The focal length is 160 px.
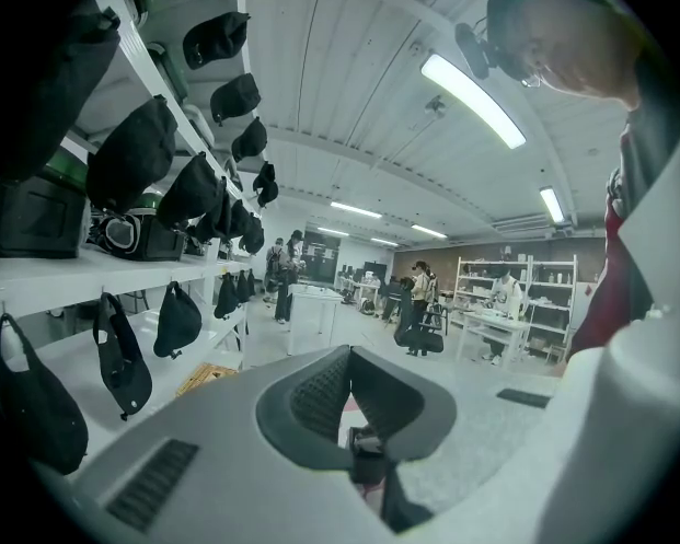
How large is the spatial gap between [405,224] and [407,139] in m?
2.673

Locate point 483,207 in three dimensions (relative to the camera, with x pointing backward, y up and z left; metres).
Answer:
(-2.697, 1.361, -3.063)

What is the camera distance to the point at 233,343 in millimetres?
1784

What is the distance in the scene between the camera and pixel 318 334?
8.398ft

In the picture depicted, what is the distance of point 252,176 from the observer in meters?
2.717

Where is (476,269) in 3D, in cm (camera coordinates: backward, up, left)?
(-350.1, 2.6, -350.2)

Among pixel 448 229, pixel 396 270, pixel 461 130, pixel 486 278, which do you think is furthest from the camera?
pixel 396 270

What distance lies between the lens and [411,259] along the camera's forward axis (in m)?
4.688

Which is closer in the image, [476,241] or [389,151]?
[389,151]

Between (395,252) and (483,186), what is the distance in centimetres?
307.1

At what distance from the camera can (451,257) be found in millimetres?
4033

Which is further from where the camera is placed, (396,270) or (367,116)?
(396,270)

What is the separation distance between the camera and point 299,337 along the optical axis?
2.348 m

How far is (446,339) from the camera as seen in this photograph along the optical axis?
279.0 centimetres

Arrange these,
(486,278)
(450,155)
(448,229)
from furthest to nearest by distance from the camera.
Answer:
(448,229) > (486,278) > (450,155)

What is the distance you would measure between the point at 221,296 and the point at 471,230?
211.98 inches

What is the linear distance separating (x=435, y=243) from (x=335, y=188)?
3156 millimetres

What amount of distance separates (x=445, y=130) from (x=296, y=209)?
3.818 meters

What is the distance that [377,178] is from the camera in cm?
273.5

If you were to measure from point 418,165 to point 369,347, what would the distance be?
2891 millimetres

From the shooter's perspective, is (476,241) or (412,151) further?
(476,241)

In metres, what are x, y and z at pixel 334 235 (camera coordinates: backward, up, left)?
(-4.591, 1.023, 0.157)

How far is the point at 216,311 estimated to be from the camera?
2.534 feet
